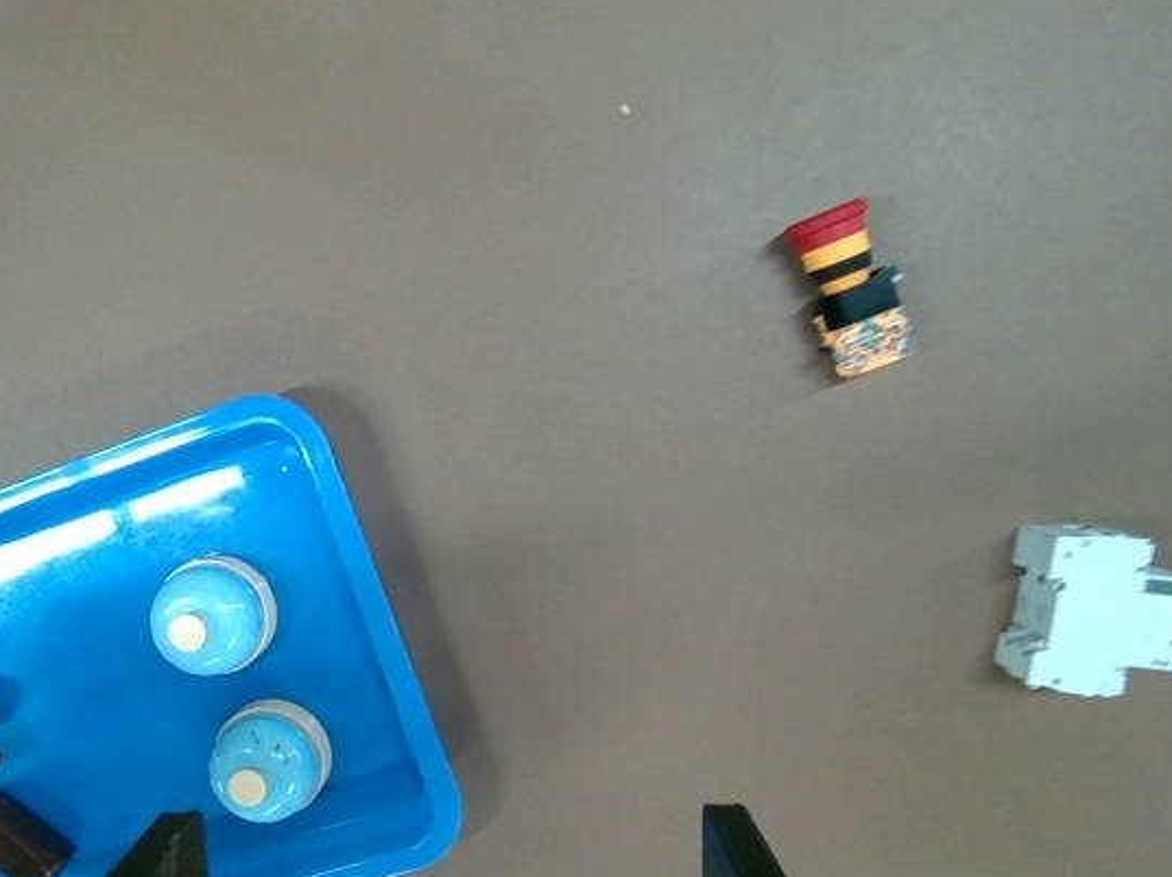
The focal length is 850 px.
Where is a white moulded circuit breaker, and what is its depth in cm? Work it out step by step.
Location: (1098, 611)
Edges: (1087, 694), (1116, 531)
Apparent size = √((1116 - 1087)² + (694 - 531)²) = 166 px
True size ≈ 7.9 cm
Distance = focal length × true size / apparent size = 850 × 7.9 / 166 = 40.5 cm
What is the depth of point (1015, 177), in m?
0.399
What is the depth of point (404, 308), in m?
0.436
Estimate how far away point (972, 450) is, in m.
0.419
